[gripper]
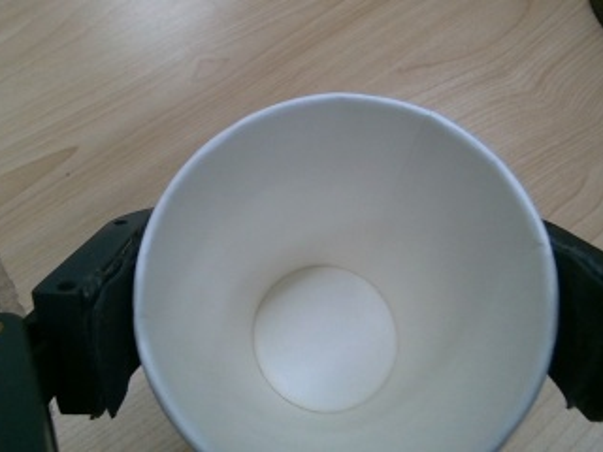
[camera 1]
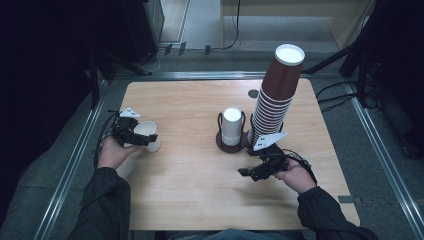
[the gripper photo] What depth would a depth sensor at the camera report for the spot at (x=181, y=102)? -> about 190 millimetres
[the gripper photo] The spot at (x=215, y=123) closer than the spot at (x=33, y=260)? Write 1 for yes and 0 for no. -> 0
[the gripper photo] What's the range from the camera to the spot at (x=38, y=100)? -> about 183 millimetres
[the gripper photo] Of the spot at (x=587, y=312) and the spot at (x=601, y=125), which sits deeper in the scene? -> the spot at (x=601, y=125)
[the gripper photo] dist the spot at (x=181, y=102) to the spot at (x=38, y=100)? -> about 66 millimetres
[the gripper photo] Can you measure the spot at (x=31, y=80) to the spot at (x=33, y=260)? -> about 92 millimetres
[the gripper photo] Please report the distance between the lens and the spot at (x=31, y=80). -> about 187 millimetres
